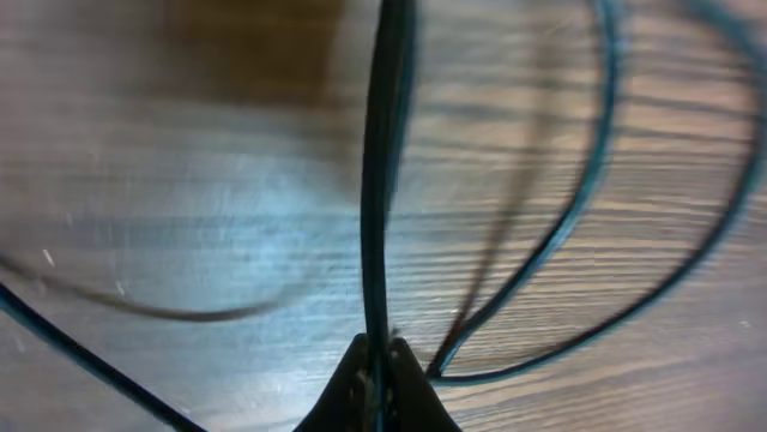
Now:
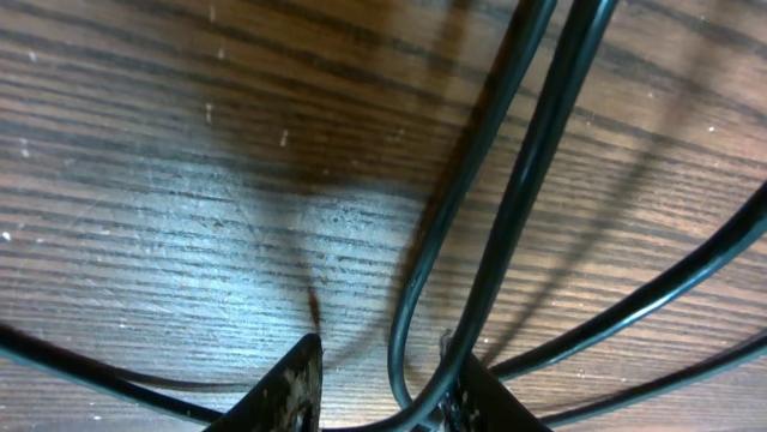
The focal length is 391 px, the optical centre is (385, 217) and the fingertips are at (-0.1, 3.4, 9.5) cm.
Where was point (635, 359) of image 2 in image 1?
[582, 308]
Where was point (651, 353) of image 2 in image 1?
[593, 301]
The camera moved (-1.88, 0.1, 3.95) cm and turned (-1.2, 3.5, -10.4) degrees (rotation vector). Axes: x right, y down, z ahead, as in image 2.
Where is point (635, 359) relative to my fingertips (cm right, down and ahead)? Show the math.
Same point in image 1: (582, 308)
Lens distortion: small
Corrected for the turn = (582, 308) rotated by (1.2, -3.5, 10.4) degrees = (534, 328)
Shift in x = 534 − 635 = -101 px
Pixels from centre = 534 − 385 = 149 px
Depth = (focal length × move right − pixels from centre × move ahead) ÷ shift = (391 × (-1.88) − 149 × 3.95) ÷ (-101) = (-735.08 − 588.55) ÷ (-101) = -1323.63 ÷ (-101) = 13.1 cm
Right of the camera = (x − centre x) × depth ÷ focal length = (635 − 385) × 13.1 ÷ 391 = 8.4 cm
Down from the camera = (y − centre y) × depth ÷ focal length = (359 − 217) × 13.1 ÷ 391 = 4.8 cm
From the fingertips = (right, down, depth) − fingertips = (8.4, 4.8, 13.1) − (-0.1, 3.4, 9.5) = (8.5, 1.4, 3.6) cm
Between the fingers? no
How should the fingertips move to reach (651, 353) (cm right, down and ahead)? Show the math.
Same point in image 1: (593, 301)
Lens distortion: small
Corrected for the turn = (593, 301) rotated by (1.2, -3.5, 10.4) degrees = (545, 323)
Shift in x = 545 − 651 = -106 px
Pixels from centre = 545 − 385 = 160 px
Depth = (focal length × move right − pixels from centre × move ahead) ÷ shift = (391 × (-1.88) − 160 × 3.95) ÷ (-106) = (-735.08 − 632) ÷ (-106) = -1367.08 ÷ (-106) = 12.9 cm
Right of the camera ≈ 8.9 cm
Down from the camera ≈ 4.6 cm
From the fingertips = (right, down, depth) − fingertips = (8.9, 4.6, 12.9) − (-0.1, 3.4, 9.5) = (9.0, 1.2, 3.4) cm
Between the fingers? no
